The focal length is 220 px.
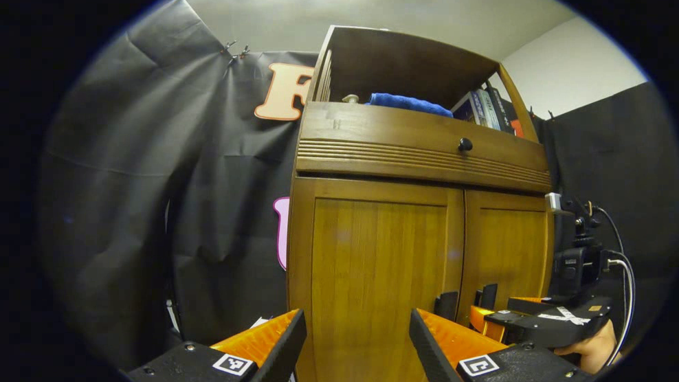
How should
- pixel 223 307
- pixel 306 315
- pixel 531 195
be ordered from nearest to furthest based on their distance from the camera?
pixel 306 315 → pixel 531 195 → pixel 223 307

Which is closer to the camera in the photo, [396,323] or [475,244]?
[396,323]

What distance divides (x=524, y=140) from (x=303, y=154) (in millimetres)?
483

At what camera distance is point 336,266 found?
289 mm

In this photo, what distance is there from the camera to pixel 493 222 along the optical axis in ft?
1.018

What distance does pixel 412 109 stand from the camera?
38.2 cm

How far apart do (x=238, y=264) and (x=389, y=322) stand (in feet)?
1.766

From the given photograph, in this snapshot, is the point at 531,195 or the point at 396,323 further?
the point at 531,195

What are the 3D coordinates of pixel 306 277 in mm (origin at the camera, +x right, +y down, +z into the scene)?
(-48, 135, 280)

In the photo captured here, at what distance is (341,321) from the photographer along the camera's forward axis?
0.269 m

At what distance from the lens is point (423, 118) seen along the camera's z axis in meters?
0.358

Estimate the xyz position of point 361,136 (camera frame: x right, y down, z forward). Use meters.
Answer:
(0.034, -0.099, 0.338)

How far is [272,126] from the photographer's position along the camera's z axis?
72.5 cm

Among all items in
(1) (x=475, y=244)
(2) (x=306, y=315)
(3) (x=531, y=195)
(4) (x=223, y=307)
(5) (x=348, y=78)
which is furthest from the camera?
(5) (x=348, y=78)

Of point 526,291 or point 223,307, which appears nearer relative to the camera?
point 526,291

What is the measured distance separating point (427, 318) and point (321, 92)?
57.6cm

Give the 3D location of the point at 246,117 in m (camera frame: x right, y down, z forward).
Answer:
(-0.339, -0.304, 0.705)

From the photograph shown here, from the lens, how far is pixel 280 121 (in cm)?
73.2

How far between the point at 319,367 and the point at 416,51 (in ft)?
3.082

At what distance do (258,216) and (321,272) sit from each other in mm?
457

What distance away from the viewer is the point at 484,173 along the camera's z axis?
32.8 cm

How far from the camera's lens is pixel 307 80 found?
764mm

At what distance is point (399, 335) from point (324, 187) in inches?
11.36
